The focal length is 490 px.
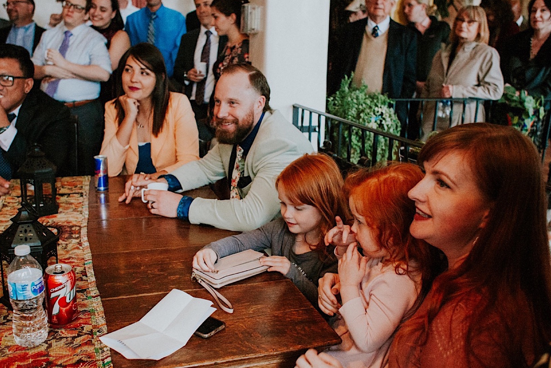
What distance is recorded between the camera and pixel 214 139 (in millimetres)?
3260

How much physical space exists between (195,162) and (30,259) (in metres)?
1.46

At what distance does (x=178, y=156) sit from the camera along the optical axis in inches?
112

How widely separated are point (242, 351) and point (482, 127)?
0.70m

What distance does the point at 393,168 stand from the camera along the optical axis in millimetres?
1364

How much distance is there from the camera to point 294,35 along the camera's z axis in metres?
3.66

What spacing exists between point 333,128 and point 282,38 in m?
0.95

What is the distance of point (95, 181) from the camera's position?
2479 millimetres

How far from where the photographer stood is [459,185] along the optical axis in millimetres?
1043

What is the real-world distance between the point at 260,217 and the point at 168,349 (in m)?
0.88

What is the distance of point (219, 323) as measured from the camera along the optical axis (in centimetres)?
116

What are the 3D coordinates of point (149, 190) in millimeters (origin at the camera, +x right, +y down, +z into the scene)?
(-535, 29, 2059)

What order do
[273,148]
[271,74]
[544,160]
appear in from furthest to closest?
[544,160], [271,74], [273,148]

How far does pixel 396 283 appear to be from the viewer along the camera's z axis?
4.08 feet

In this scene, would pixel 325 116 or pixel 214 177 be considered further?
pixel 325 116

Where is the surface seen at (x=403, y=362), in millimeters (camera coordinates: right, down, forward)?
(289, 404, 1124)

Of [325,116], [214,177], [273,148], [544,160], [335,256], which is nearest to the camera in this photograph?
[335,256]

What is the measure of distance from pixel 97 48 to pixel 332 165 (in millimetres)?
2914

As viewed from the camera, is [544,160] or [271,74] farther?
[544,160]

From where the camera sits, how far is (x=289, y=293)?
4.45ft

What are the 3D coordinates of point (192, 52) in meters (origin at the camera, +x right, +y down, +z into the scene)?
(-0.75, -1.19, 4.42)

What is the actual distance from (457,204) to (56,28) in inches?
157
